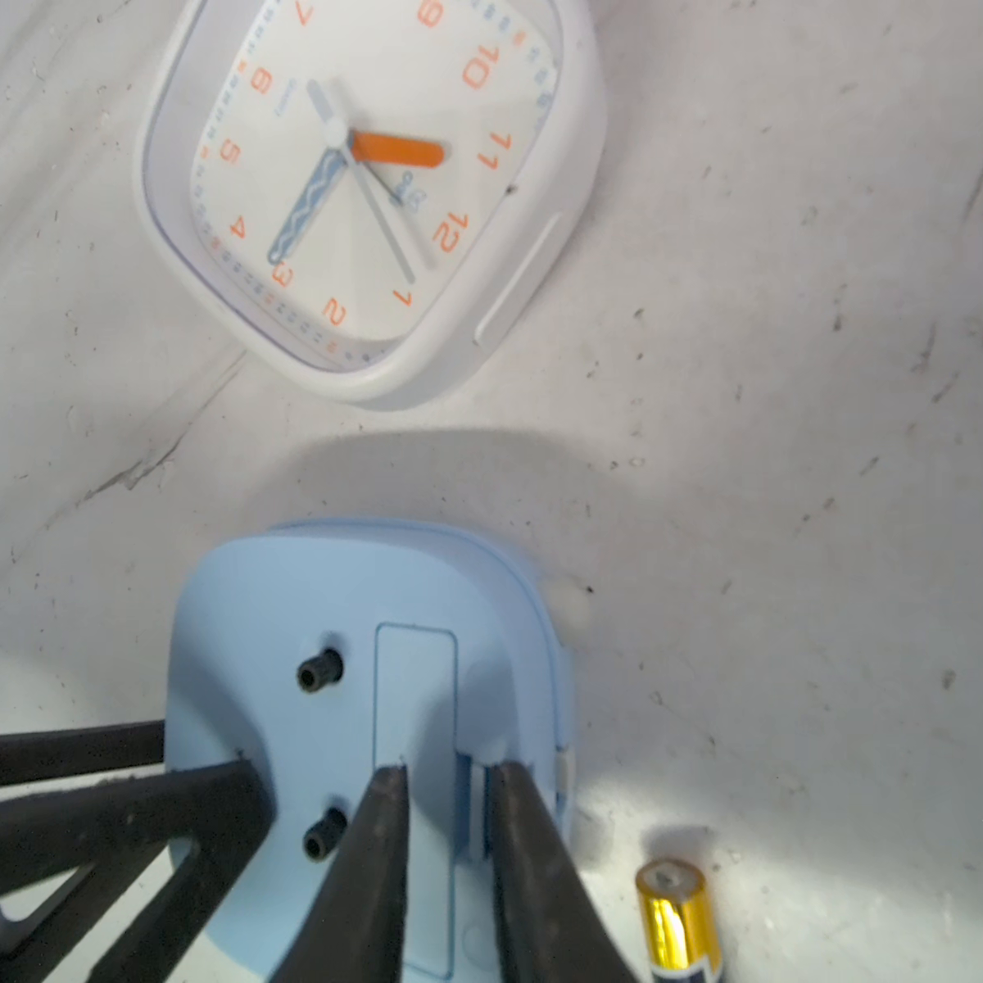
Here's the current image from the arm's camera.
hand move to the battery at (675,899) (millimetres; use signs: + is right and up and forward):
(46, -32, 2)
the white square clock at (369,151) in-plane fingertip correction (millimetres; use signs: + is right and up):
(-17, 94)
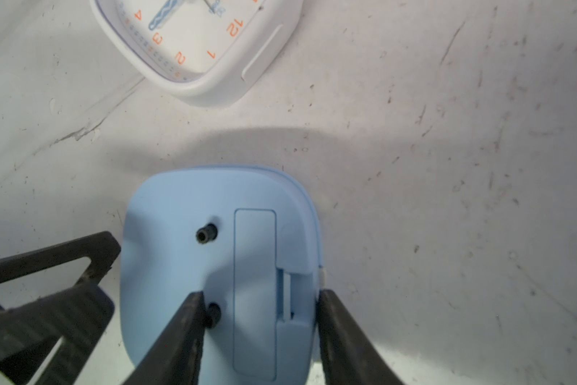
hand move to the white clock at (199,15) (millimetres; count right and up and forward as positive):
(-30, 96, 73)
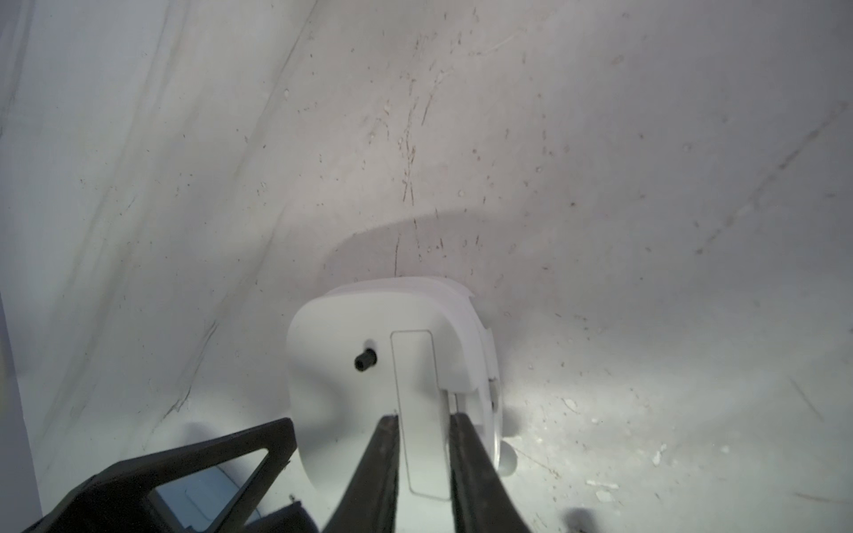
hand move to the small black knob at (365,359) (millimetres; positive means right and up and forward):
(-22, 6, 23)
